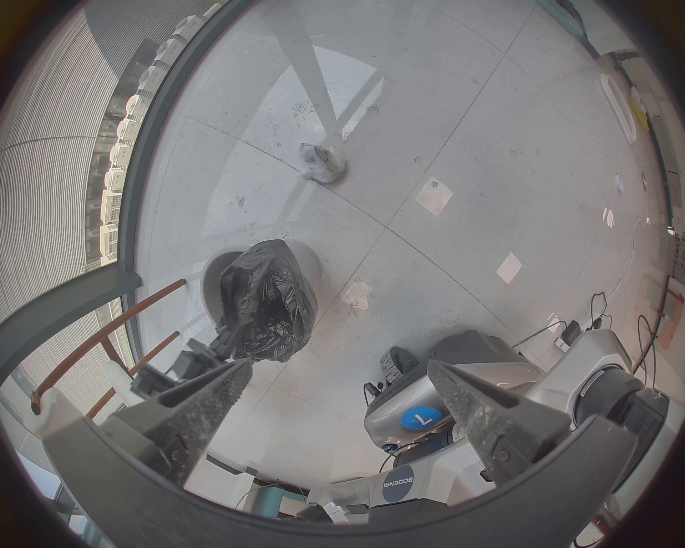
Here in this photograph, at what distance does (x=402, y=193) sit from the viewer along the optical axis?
435 mm

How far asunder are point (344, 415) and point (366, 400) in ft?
0.597

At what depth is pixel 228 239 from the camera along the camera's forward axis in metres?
0.513

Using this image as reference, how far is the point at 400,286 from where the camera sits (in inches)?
20.29

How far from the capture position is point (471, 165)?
385 mm

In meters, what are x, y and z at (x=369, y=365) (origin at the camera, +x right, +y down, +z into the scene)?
(0.099, 0.327, 0.620)

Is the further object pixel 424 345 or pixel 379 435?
pixel 424 345

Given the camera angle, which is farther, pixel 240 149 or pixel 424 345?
pixel 424 345

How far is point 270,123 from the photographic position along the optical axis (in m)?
0.397

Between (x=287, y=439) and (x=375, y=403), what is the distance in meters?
0.970

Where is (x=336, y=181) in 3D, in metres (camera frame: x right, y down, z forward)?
(-0.015, -0.237, 0.444)

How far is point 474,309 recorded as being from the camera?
515 mm

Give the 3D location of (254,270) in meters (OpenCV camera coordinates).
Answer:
(-0.124, -0.005, 0.247)

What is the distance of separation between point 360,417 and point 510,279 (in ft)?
2.797

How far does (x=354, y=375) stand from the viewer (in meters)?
0.645

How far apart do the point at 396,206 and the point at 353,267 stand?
200 millimetres

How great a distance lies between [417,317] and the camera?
54.2 centimetres

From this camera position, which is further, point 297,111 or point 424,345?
point 424,345

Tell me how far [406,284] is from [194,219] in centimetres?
71.1

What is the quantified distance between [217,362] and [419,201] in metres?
0.545

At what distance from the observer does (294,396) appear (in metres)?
0.731
